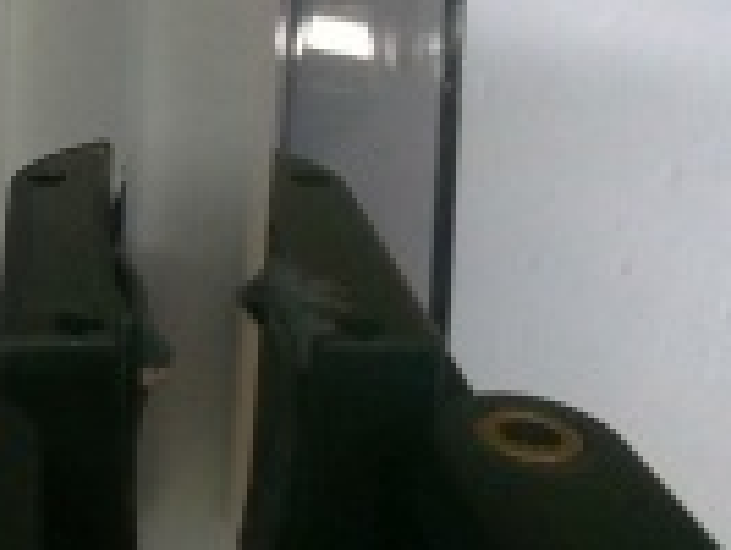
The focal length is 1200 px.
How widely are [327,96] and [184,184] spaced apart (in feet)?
0.364

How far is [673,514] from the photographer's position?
0.073m

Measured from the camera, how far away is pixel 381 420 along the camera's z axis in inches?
3.13

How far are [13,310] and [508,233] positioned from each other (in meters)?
0.130

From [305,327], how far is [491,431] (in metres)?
0.013

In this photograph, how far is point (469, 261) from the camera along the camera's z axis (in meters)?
0.200

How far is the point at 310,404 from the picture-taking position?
0.078 m

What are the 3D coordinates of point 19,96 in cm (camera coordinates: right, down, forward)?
(-5.3, -2.8, 17.9)

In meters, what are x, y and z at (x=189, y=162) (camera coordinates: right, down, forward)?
(-0.013, -0.008, 0.087)

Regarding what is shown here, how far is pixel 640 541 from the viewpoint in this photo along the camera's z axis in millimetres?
70

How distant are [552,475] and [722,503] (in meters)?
0.136

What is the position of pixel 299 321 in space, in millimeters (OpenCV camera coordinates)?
(-5, 3, 81)

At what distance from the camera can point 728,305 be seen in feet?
0.678

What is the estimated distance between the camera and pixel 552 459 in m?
0.077

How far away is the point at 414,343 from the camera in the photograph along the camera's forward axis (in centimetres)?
7.9

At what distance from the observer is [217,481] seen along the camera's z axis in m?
0.092
